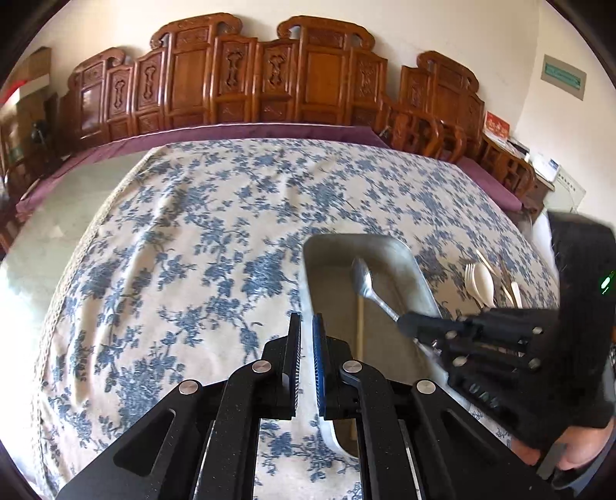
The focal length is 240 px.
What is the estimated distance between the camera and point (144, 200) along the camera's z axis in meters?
0.34

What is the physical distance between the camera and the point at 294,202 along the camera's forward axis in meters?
0.37

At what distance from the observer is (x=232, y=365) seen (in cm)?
19.3

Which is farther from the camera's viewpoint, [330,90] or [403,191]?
[330,90]

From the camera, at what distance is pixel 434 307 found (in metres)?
0.20

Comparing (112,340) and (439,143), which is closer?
(112,340)

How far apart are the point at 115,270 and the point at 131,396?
0.17 metres

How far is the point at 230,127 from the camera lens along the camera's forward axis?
948 mm

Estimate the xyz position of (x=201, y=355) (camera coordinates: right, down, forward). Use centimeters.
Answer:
(-10.0, 8.8, 19.4)

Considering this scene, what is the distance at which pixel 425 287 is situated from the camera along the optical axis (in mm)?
214

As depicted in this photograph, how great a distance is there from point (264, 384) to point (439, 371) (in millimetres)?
199

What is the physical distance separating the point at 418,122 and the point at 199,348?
1035mm

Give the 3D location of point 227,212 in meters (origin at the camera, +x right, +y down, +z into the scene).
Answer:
(-0.120, -0.073, 0.334)

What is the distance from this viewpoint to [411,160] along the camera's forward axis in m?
0.60

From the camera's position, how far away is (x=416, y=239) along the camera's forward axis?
34.7 cm

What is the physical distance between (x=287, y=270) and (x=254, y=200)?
15.2cm

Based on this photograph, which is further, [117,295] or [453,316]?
[453,316]
